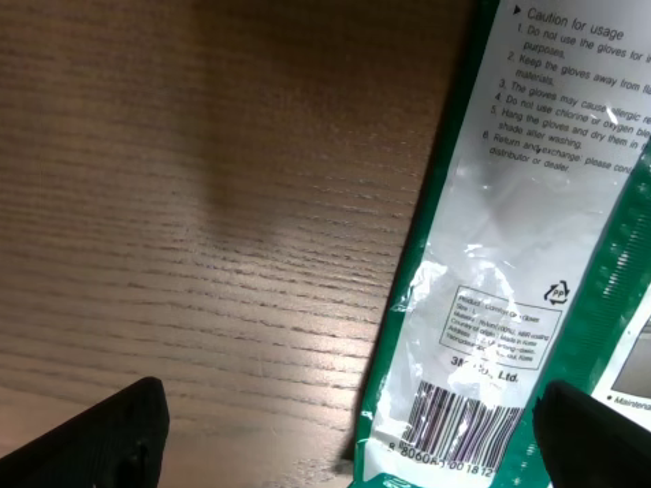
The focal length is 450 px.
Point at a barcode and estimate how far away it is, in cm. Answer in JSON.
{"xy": [460, 431], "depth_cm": 15.8}
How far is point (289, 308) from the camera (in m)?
0.152
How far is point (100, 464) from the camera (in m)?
0.075
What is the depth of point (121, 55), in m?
0.123
